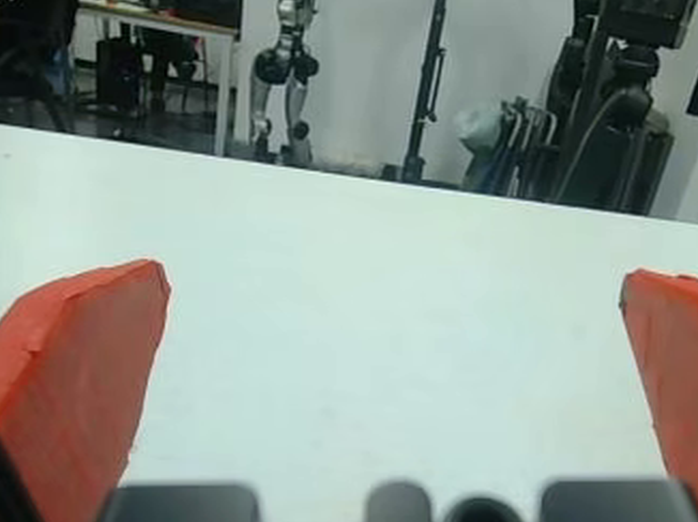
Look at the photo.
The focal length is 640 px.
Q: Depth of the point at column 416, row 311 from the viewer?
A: 40.5 centimeters
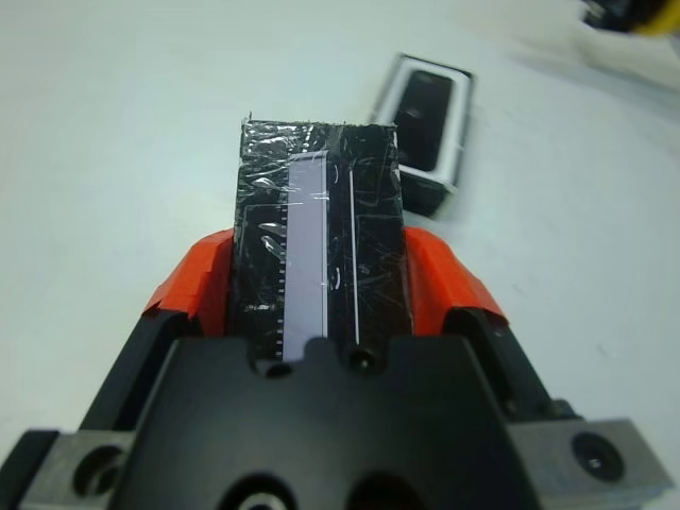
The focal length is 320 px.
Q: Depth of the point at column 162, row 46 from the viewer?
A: 23.5 centimeters
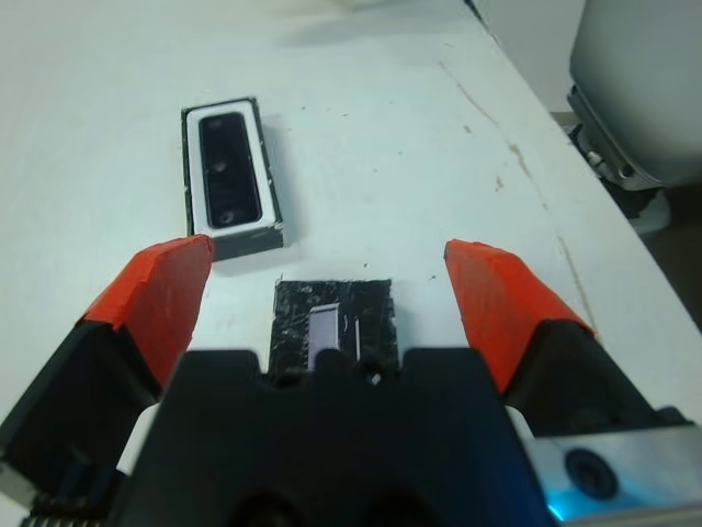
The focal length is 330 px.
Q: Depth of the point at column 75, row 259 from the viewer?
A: 19.8 centimeters
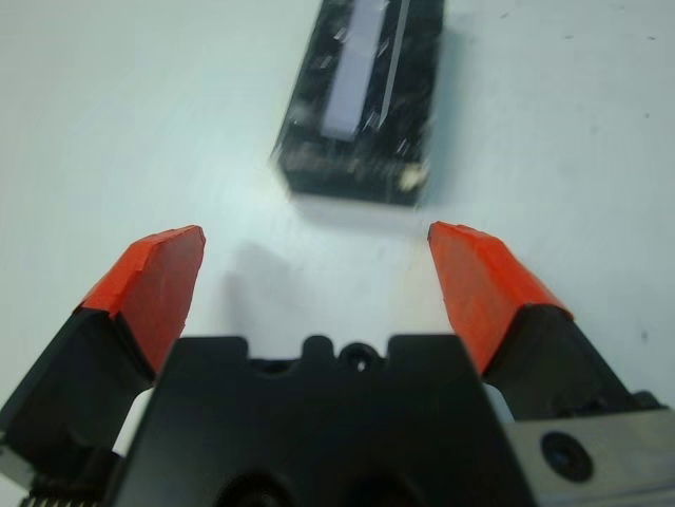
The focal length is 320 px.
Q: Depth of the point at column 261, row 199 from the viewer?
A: 14.7 centimeters
